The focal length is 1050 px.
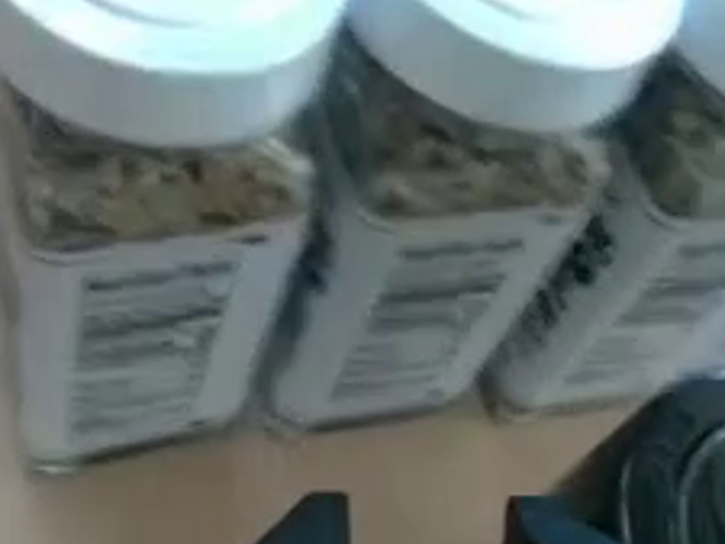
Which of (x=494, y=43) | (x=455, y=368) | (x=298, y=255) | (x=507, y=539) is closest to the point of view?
(x=507, y=539)

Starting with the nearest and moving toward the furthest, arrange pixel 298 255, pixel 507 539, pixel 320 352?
pixel 507 539, pixel 298 255, pixel 320 352

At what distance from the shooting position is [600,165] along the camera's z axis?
15.8 cm

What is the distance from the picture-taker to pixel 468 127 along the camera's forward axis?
14.4 centimetres

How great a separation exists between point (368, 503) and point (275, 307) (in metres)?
0.059

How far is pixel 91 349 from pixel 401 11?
0.220ft

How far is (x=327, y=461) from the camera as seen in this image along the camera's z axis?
0.685 feet

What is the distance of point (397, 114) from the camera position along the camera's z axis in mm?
143

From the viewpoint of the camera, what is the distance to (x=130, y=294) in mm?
146

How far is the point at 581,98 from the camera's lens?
13.5cm

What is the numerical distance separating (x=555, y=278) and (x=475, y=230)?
1.53 inches

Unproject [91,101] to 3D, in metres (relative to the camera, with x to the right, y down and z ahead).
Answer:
(-0.030, -0.019, 0.116)

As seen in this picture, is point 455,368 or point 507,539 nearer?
point 507,539

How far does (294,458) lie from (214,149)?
93 millimetres

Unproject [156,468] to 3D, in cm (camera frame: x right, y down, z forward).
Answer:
(-4.0, 3.8, 19.8)

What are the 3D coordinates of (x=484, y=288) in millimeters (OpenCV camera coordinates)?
(20, 3, 175)

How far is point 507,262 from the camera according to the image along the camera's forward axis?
0.169 meters

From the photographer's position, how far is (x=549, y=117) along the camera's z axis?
13.7cm

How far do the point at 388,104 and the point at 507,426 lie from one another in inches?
4.09

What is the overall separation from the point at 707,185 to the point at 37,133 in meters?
0.099

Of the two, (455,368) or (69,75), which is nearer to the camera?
(69,75)

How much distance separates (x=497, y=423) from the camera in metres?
0.225

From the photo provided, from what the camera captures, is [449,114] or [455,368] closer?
[449,114]
